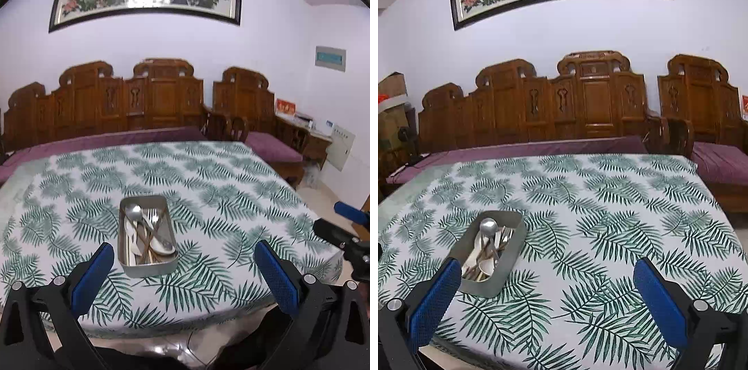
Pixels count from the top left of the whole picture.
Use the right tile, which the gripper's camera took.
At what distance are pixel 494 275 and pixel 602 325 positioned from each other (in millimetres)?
202

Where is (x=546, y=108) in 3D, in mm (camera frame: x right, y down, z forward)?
(-118, -569, 1515)

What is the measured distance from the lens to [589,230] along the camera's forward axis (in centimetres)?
48.5

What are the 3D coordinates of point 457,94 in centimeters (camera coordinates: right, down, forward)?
(-92.2, -83.5, 163.0)

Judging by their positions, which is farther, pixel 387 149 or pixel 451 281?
pixel 387 149

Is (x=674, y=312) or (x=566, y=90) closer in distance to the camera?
(x=674, y=312)

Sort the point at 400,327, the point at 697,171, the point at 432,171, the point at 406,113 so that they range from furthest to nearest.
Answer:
the point at 406,113 → the point at 432,171 → the point at 697,171 → the point at 400,327

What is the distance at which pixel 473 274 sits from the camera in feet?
1.246

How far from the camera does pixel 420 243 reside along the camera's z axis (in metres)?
0.486

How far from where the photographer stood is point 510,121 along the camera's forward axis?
1.596 meters

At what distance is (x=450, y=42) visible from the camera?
142.9 centimetres

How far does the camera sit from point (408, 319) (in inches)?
2.19

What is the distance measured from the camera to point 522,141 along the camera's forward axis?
1.611m

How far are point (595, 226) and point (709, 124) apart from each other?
54.60 inches

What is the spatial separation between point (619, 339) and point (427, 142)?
224.6 cm

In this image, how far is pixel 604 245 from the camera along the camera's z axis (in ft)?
1.433

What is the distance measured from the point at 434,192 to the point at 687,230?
89.7cm
